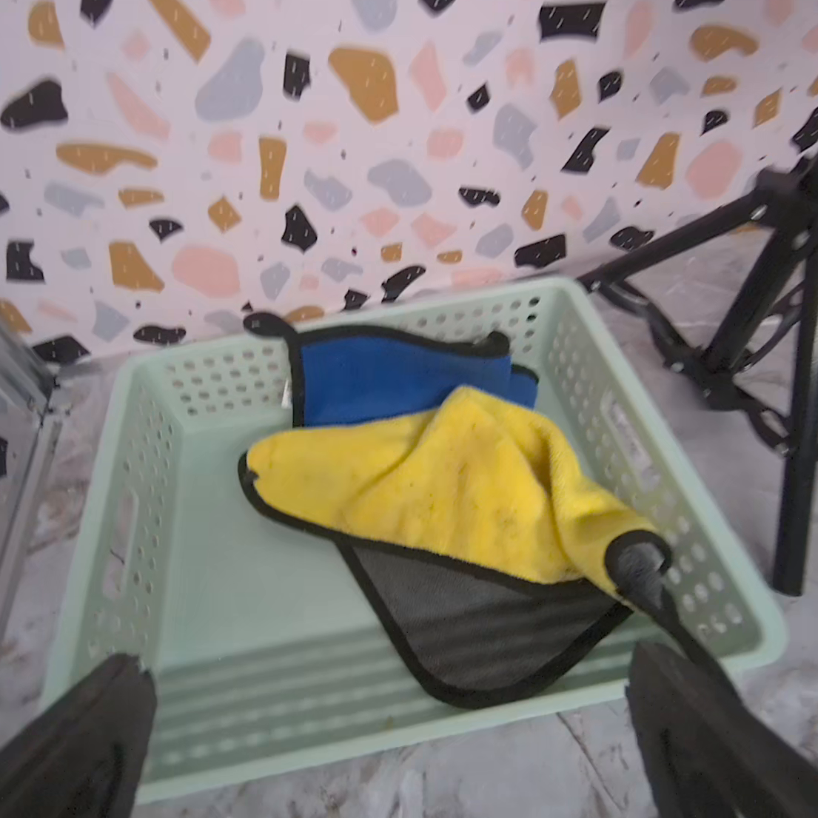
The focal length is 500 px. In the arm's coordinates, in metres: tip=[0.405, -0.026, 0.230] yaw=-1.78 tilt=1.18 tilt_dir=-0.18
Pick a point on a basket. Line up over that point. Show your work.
Basket: pixel (119, 545)
Going straight down, the gripper lands at: (424, 781)
Offset right in the image: about -0.175 m
Offset up in the image: about 0.103 m
Image right, in the arm's axes = (cos(yaw), sin(yaw)) = (cos(-1.78), sin(-1.78)) = (-0.208, -0.978)
Image up, in the arm's axes = (-sin(yaw), cos(yaw)) = (0.978, -0.208)
Move = offset right * image right + offset up * image up = -0.175 * (-0.208, -0.978) + 0.103 * (0.978, -0.208) = (0.137, 0.150) m
Goal = tip + move = (0.405, -0.026) + (0.137, 0.150) = (0.542, 0.124) m
Distance to move = sqrt(0.137^2 + 0.150^2) = 0.203 m
Lined up before the move (within 0.02 m)? 0.203 >= 0.02, so no
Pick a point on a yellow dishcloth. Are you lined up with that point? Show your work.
Yellow dishcloth: pixel (441, 483)
Going straight down, the gripper lands at: (424, 781)
Offset right in the image: about 0.019 m
Offset up in the image: about 0.149 m
Image right, in the arm's axes = (cos(yaw), sin(yaw)) = (cos(-1.78), sin(-1.78)) = (-0.208, -0.978)
Image up, in the arm's axes = (-sin(yaw), cos(yaw)) = (0.978, -0.208)
Move = offset right * image right + offset up * image up = 0.019 * (-0.208, -0.978) + 0.149 * (0.978, -0.208) = (0.142, -0.050) m
Goal = tip + move = (0.405, -0.026) + (0.142, -0.050) = (0.547, -0.076) m
Distance to move = sqrt(0.142^2 + (-0.050)^2) = 0.151 m
Lined up (within 0.02 m)? 0.151 >= 0.02, so no
